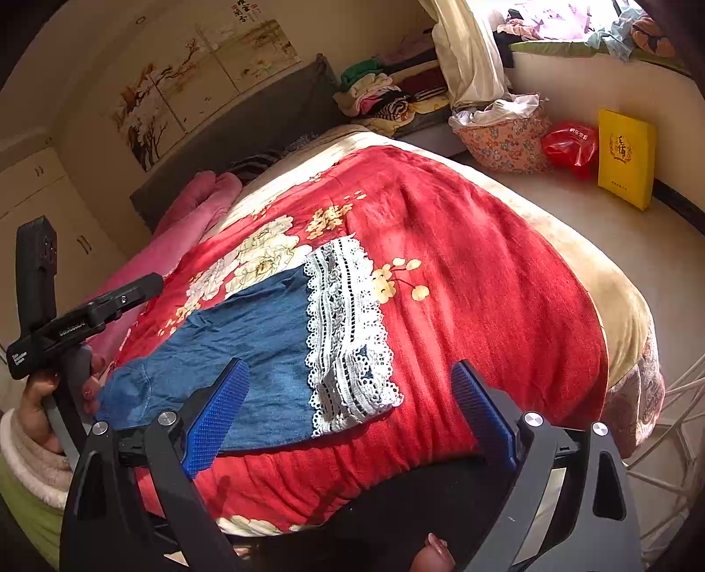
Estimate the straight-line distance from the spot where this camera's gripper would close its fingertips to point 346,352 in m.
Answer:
0.06

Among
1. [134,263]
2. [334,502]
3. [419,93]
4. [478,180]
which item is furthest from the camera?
[419,93]

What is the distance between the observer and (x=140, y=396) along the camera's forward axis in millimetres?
296

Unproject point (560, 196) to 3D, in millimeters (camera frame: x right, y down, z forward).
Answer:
(921, -410, 866)

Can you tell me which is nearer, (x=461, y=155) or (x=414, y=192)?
(x=414, y=192)

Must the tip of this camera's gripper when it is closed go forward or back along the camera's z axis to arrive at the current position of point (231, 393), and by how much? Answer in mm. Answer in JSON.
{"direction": "back", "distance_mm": 32}

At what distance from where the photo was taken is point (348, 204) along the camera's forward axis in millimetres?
419

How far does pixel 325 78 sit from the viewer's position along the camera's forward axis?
5.362 ft

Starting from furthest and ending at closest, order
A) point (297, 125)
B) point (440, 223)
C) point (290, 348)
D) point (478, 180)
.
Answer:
point (297, 125), point (478, 180), point (440, 223), point (290, 348)

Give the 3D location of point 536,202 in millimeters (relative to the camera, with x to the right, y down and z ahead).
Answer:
(805, -378, 923)

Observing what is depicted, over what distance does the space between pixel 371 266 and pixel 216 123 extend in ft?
7.52

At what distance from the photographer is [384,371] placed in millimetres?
182

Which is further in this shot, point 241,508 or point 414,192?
point 414,192

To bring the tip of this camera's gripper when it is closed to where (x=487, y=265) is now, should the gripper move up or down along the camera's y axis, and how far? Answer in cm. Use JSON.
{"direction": "up", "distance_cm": 5.7}

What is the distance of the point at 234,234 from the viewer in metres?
0.69

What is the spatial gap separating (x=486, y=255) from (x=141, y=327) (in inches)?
28.76

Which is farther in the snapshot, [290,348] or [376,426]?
[290,348]

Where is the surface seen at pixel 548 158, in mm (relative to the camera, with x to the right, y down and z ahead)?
(980, -651, 953)

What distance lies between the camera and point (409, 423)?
6.70 inches

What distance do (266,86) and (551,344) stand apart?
2.48 metres

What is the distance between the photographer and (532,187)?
39.01 inches

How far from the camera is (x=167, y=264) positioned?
83.2 cm

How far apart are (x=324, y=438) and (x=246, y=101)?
237.1cm

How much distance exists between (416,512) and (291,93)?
2.34 meters

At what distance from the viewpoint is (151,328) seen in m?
0.50

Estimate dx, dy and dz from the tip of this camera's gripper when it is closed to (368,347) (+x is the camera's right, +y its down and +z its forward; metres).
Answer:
(0.012, 0.004, 0.055)

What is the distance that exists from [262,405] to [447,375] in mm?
152
